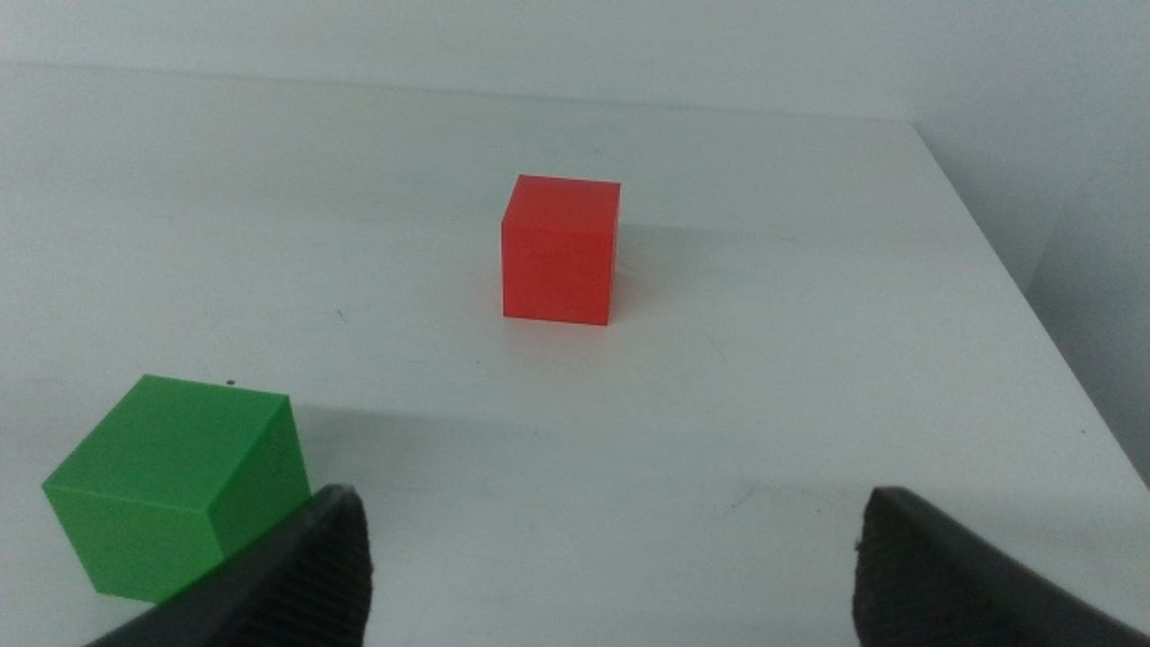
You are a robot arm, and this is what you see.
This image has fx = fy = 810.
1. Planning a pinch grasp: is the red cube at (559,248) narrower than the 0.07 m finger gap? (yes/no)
yes
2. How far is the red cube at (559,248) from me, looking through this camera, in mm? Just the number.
358
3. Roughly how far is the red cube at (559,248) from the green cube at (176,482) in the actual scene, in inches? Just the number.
7.2
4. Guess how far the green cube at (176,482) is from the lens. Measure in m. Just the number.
0.233
